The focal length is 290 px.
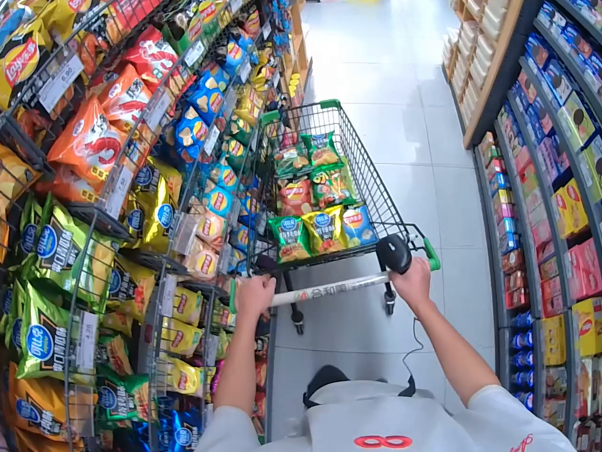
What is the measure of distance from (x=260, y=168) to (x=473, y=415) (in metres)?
1.378

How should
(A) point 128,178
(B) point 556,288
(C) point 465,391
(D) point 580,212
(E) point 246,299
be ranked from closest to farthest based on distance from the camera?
(C) point 465,391, (A) point 128,178, (E) point 246,299, (D) point 580,212, (B) point 556,288

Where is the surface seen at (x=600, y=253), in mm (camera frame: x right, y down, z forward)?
(980, 110, 583)

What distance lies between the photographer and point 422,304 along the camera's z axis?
0.561m

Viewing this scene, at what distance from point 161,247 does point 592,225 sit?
135.2 cm

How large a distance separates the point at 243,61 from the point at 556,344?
1.753 m

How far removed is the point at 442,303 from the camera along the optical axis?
152.0cm

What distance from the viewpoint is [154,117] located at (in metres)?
0.569

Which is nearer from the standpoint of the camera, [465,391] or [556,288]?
[465,391]

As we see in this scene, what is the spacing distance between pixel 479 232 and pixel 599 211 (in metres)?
1.060

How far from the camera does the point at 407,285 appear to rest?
0.588 metres

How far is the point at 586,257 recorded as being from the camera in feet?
2.263

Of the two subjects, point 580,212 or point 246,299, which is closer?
point 246,299

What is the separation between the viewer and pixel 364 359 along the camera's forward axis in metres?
1.492

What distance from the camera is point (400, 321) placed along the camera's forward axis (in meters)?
1.475

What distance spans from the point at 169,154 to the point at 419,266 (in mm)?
851

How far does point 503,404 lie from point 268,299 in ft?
1.741

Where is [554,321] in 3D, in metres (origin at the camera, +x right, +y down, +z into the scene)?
(1.073, 0.443, 0.862)

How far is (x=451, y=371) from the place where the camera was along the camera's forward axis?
434 mm

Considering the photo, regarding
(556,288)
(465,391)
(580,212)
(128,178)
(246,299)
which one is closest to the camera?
(465,391)

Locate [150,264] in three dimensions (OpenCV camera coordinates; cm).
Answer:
(-41.4, 10.6, 71.9)

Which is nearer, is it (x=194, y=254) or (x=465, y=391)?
(x=465, y=391)

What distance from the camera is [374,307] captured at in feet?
5.155
